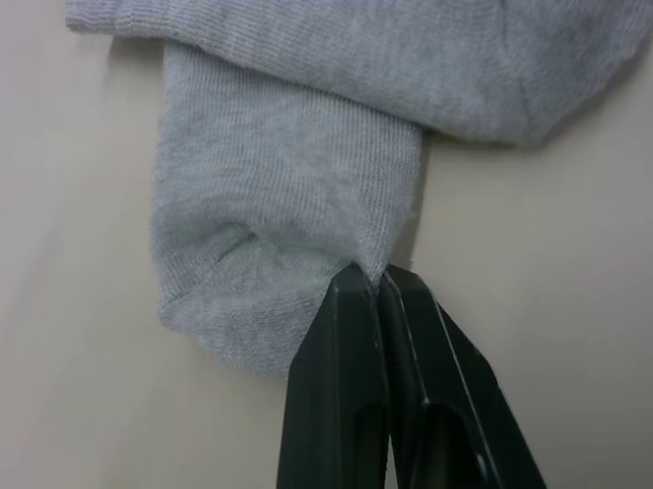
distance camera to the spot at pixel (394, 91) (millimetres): 88
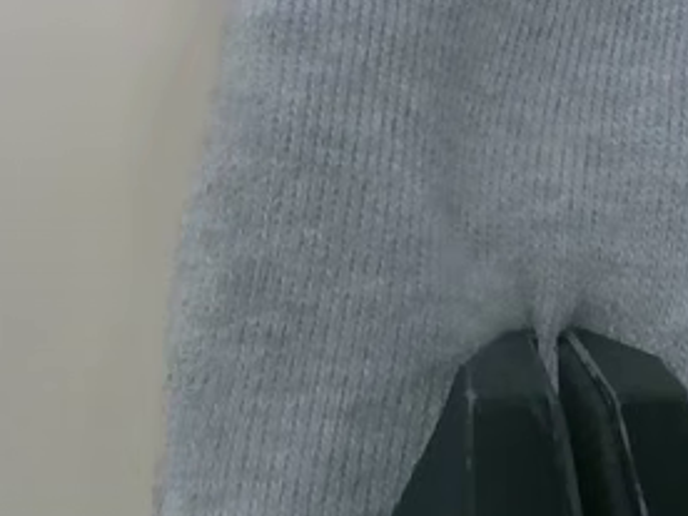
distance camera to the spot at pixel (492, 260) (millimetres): 92
